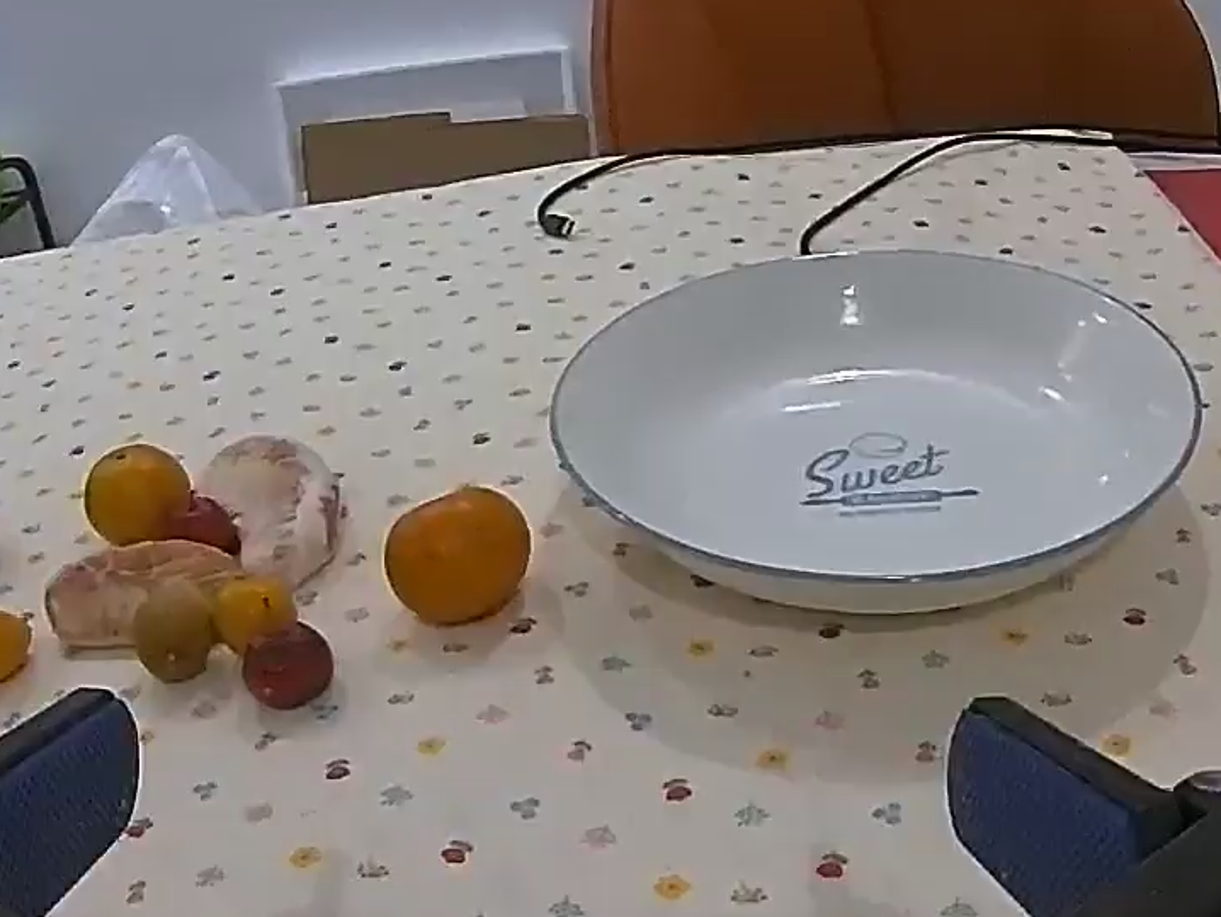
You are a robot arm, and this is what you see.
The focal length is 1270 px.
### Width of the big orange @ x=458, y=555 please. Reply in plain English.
The physical width of the big orange @ x=458, y=555 comes out to 44 mm.

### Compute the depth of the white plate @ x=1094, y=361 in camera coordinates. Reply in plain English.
From the look of it, the white plate @ x=1094, y=361 is 406 mm from the camera.

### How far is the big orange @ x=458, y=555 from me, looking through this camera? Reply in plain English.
The big orange @ x=458, y=555 lies at roughly 364 mm from the camera.

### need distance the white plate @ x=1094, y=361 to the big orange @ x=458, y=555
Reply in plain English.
A string stretched from the white plate @ x=1094, y=361 to the big orange @ x=458, y=555 would measure 225 mm.

